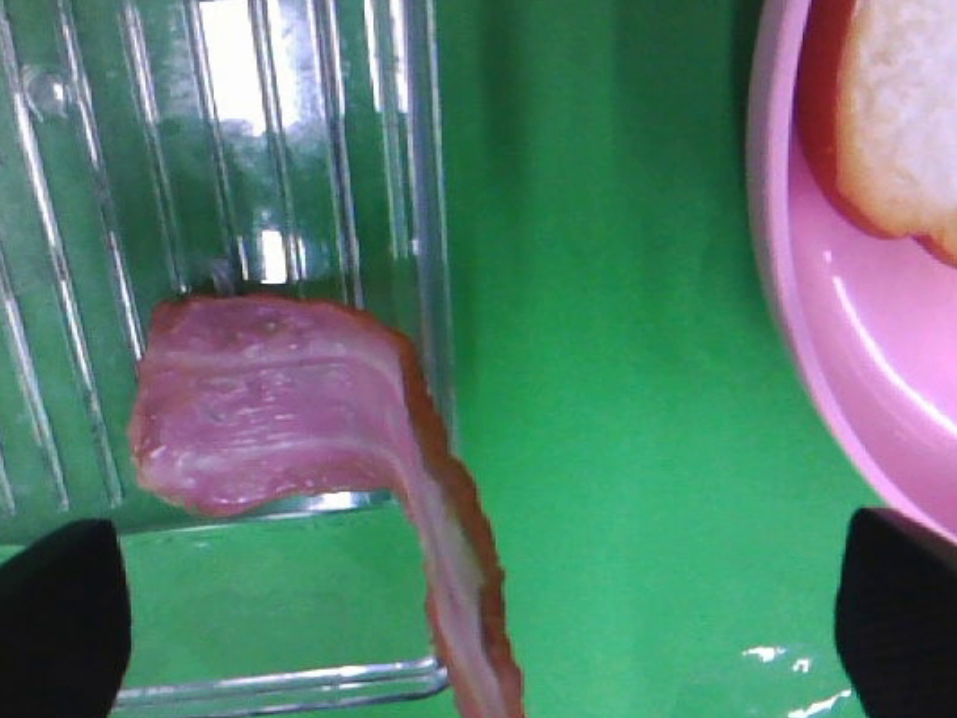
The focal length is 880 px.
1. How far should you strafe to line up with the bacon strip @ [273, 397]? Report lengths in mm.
Left 42 millimeters
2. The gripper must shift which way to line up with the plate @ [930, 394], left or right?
Right
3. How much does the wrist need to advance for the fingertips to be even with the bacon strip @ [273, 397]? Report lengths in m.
0.065 meters
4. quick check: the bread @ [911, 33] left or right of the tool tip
Right
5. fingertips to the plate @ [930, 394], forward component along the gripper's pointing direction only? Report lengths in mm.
72 millimeters
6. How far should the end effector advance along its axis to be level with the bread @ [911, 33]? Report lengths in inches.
2.1 inches
